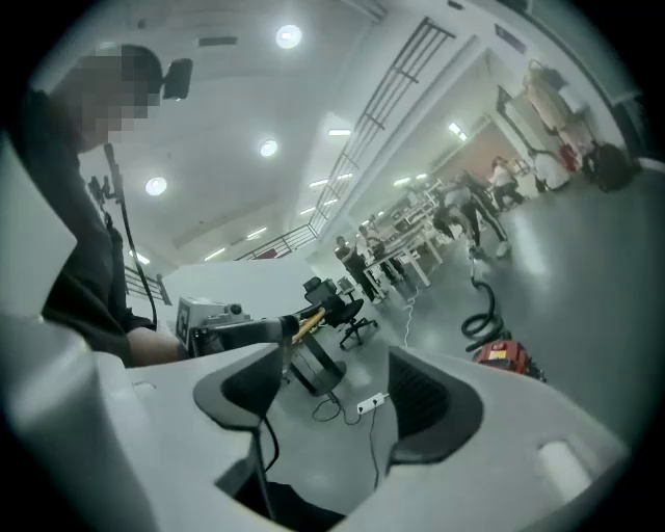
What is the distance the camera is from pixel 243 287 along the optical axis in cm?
357.3

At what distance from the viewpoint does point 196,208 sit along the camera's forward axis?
13.799ft

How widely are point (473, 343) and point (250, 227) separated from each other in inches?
335.80

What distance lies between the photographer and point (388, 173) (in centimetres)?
371.8

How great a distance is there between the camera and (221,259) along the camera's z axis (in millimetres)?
6786

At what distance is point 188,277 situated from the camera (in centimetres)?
299.8

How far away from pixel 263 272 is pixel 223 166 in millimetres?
3491

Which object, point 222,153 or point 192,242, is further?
point 192,242

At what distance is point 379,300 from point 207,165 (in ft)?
19.053

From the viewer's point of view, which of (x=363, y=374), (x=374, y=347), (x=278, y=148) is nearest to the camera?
(x=363, y=374)

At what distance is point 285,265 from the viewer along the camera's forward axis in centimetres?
450.8

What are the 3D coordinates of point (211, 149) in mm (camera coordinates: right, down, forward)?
(-3300, -3136, 2948)

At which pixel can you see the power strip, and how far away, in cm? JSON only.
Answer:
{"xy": [373, 400], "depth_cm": 97.4}

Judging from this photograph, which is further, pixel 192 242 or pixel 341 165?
pixel 192 242

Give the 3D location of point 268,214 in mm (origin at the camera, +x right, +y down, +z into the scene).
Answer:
(-3269, -2554, 7169)

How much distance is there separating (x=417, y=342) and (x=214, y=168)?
6.087m

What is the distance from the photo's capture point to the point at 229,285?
11.191ft

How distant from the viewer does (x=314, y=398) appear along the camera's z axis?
1.426 m
